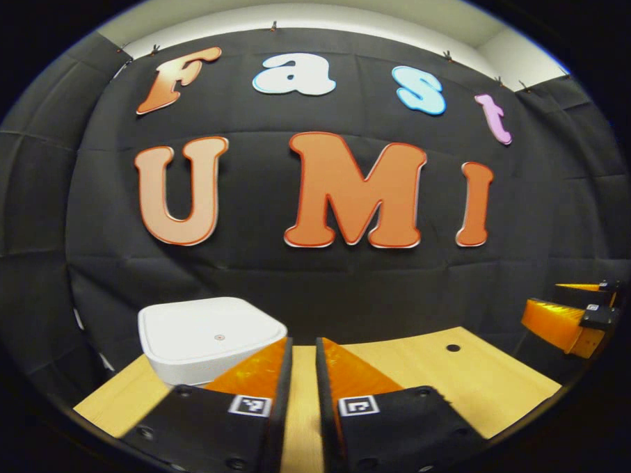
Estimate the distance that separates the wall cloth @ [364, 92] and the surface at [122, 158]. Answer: 80.2cm.
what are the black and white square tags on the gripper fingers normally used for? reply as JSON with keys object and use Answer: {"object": "square fiducial tag", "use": "letting a camera track position and orientation"}
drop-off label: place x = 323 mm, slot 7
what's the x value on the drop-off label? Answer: The drop-off x value is 323 mm.
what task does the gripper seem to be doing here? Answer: Unclear, nothing is being held
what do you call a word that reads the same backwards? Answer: a palindrome
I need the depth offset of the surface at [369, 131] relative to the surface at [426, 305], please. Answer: -9.3cm.
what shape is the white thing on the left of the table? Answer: It's a box shape with rounded corners and a flat top.
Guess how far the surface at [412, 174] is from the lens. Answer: 52.9cm.
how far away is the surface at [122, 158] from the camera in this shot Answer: 47.4cm.
